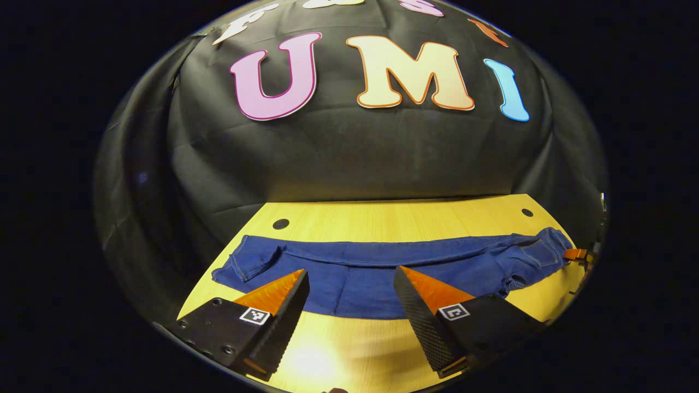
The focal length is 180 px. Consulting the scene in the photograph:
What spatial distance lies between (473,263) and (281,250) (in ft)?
1.403

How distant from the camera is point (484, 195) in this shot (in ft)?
1.627

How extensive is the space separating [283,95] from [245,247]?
0.476m

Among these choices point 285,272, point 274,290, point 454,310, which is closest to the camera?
point 454,310

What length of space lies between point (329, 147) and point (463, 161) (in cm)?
40.0

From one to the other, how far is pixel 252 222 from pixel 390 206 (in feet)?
1.529

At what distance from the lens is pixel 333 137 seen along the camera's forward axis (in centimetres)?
44.3

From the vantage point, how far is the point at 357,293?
26.0cm

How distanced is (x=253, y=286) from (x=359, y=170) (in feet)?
1.412

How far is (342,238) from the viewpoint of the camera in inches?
16.81

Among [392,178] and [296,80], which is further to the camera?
[392,178]

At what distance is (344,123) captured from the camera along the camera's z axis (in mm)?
416

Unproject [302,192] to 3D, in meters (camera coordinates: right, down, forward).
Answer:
(-0.157, -0.026, 0.574)

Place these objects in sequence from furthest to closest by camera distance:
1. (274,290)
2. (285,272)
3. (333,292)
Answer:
(285,272), (333,292), (274,290)

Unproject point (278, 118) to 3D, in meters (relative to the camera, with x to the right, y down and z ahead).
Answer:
(-0.202, -0.261, 0.417)

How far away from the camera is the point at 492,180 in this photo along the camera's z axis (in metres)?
0.451

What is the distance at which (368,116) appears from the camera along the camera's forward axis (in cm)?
39.9

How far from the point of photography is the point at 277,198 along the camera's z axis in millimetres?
605

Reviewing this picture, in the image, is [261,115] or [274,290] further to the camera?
[261,115]

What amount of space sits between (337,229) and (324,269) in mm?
159

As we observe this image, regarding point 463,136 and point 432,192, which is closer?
point 463,136

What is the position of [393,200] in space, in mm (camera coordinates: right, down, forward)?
(143, 1, 555)

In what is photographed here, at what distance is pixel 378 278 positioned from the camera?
28.7 centimetres
